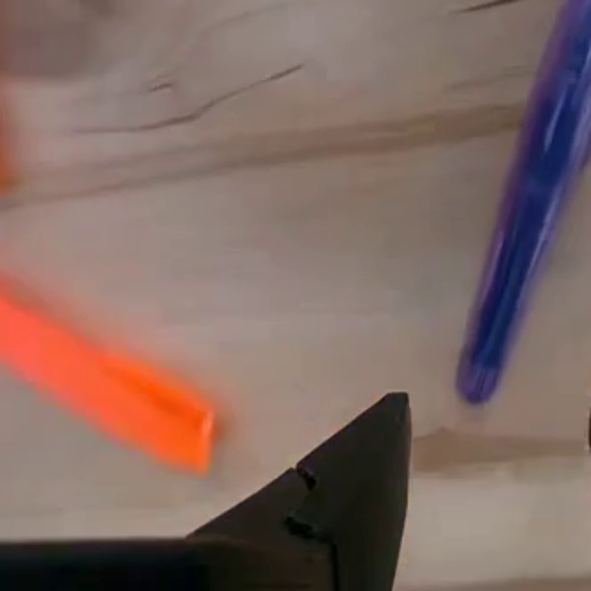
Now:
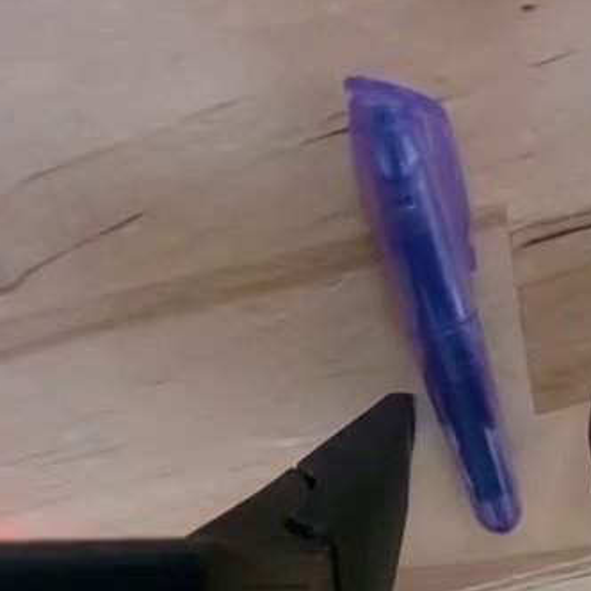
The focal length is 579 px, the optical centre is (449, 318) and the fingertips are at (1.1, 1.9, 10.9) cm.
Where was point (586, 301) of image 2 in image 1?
out of view
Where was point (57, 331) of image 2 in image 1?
[219, 162]
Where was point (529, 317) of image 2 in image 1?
out of view
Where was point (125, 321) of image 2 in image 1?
[273, 160]
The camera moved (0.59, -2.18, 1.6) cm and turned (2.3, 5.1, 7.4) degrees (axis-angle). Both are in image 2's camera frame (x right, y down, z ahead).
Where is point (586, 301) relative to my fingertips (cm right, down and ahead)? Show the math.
In image 1: out of view, so can't triangulate
Depth ~ 10.4 cm
Right of the camera = (x - centre x) * depth / focal length = (586 - 449) * 10.4 / 579 = 2.5 cm
Down from the camera = (y - centre y) * depth / focal length = (301 - 318) * 10.4 / 579 = -0.3 cm
From the fingertips = (right, down, depth) - fingertips = (2.5, -0.3, 10.4) - (1.1, 1.9, 10.9) = (1.4, -2.2, -0.5) cm
Is that point where the fingertips would close? no
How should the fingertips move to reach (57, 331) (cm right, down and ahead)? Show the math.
In image 1: (219, 162)
Lens distortion: small
Corrected for the turn = (219, 162) rotated by (-2.3, -5.1, -7.4) degrees = (142, 216)
Disparity in y = 216 - 331 = -115 px
Pixels from centre = 216 - 318 = -102 px
Depth = (focal length * move down - pixels from centre * move ahead) / disparity = (579 * (-2.18) - (-102) * 1.6) / (-115) = (-1262.22 - (-163.2)) / (-115) = -1099.02 / (-115) = 9.6 cm
Right of the camera = (x - centre x) * depth / focal length = (57 - 449) * 9.6 / 579 = -6.5 cm
Down from the camera = (y - centre y) * depth / focal length = (331 - 318) * 9.6 / 579 = 0.2 cm
From the fingertips = (right, down, depth) - fingertips = (-6.5, 0.2, 9.6) - (1.1, 1.9, 10.9) = (-7.6, -1.7, -1.3) cm
Is that point where the fingertips would close? no
